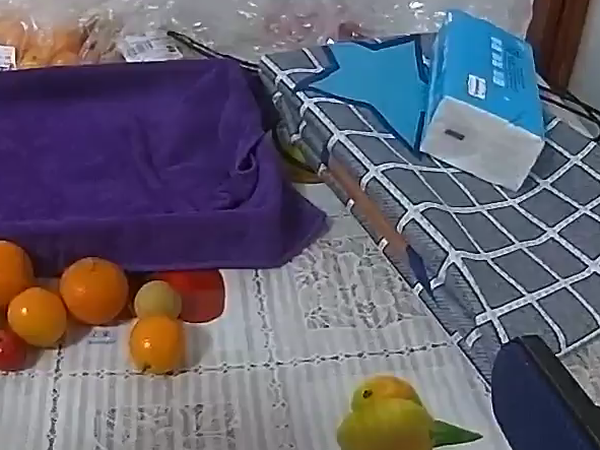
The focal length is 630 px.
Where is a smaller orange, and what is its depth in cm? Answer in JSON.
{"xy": [38, 317], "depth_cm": 33.7}
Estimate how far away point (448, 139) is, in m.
0.444
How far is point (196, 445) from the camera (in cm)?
30.0
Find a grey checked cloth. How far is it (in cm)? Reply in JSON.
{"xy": [556, 257], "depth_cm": 38.6}
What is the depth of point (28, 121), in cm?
53.2
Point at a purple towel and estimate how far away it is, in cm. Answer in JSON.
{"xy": [139, 166], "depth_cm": 48.1}
